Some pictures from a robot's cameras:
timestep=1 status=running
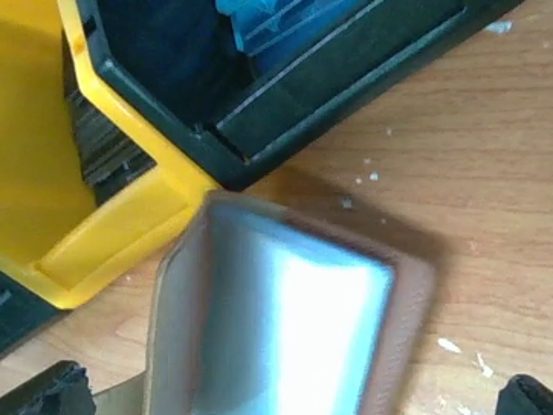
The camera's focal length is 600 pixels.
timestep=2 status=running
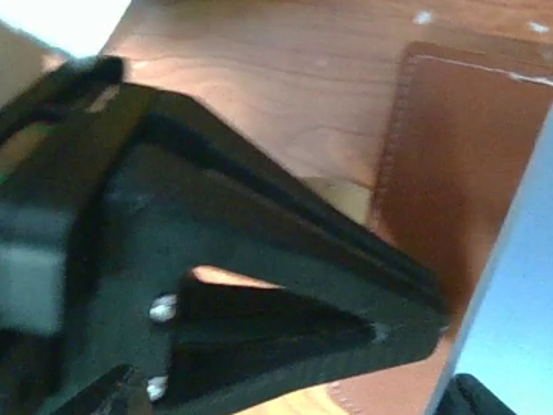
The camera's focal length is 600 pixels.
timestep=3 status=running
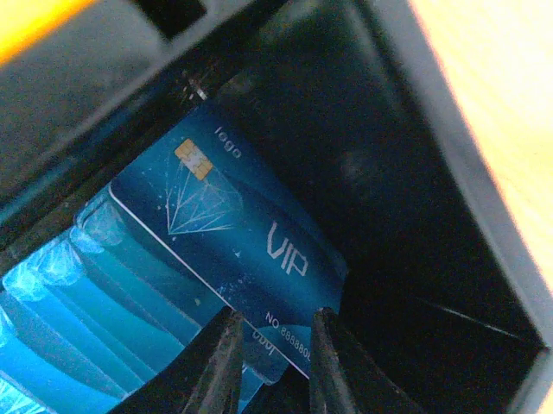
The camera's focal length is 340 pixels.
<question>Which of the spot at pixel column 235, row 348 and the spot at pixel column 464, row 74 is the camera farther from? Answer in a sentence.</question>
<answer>As for the spot at pixel column 235, row 348 and the spot at pixel column 464, row 74, the farther away is the spot at pixel column 464, row 74.</answer>
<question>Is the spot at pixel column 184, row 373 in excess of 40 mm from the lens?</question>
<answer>Yes</answer>
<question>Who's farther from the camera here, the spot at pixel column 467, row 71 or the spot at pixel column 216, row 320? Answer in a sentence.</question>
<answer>Between the spot at pixel column 467, row 71 and the spot at pixel column 216, row 320, the object deeper in the scene is the spot at pixel column 467, row 71.</answer>
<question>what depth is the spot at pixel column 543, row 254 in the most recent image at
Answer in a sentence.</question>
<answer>Measured from the camera, the spot at pixel column 543, row 254 in the most recent image is 230 mm away.</answer>
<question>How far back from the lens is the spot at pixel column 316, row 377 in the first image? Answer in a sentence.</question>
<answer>Measured from the camera, the spot at pixel column 316, row 377 in the first image is 191 mm away.</answer>
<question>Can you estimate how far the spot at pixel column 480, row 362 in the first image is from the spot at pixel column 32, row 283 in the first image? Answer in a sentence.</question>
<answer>Measured in 3D, the distance from the spot at pixel column 32, row 283 in the first image to the spot at pixel column 480, row 362 in the first image is 197 mm.</answer>
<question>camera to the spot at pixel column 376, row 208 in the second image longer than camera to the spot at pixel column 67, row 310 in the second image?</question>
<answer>Yes</answer>
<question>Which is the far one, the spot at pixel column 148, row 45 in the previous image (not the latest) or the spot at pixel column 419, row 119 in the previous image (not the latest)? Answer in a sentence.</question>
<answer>In terms of distance to the camera, between the spot at pixel column 148, row 45 in the previous image (not the latest) and the spot at pixel column 419, row 119 in the previous image (not the latest) the larger belongs to the spot at pixel column 148, row 45 in the previous image (not the latest).</answer>
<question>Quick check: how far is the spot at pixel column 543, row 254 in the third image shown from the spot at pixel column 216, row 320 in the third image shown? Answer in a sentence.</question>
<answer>The spot at pixel column 543, row 254 in the third image shown and the spot at pixel column 216, row 320 in the third image shown are 250 mm apart.</answer>
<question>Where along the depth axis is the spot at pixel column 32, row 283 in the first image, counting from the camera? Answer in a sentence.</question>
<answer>The picture puts the spot at pixel column 32, row 283 in the first image at a depth of 276 mm.</answer>
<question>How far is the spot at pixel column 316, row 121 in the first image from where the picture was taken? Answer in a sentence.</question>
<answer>The range from the camera to the spot at pixel column 316, row 121 in the first image is 197 mm.</answer>
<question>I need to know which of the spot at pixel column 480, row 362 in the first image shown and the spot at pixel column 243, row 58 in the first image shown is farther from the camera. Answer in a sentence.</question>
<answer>When the spot at pixel column 480, row 362 in the first image shown and the spot at pixel column 243, row 58 in the first image shown are compared by camera distance, the farther is the spot at pixel column 243, row 58 in the first image shown.</answer>
